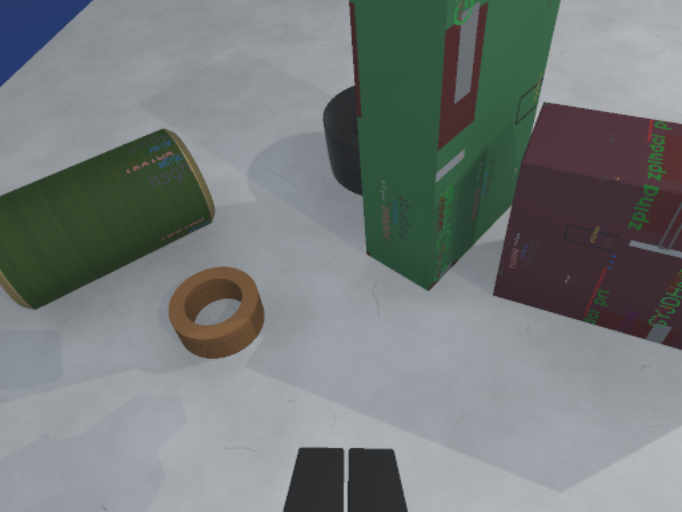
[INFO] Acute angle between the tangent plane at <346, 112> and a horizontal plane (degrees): 88°
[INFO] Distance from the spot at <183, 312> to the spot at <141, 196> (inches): 2.8 inches
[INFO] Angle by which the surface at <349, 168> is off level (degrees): 88°
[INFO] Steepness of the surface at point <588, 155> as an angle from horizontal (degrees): 0°
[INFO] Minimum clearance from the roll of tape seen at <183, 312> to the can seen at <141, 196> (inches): 1.4 inches
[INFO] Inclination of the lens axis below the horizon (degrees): 48°
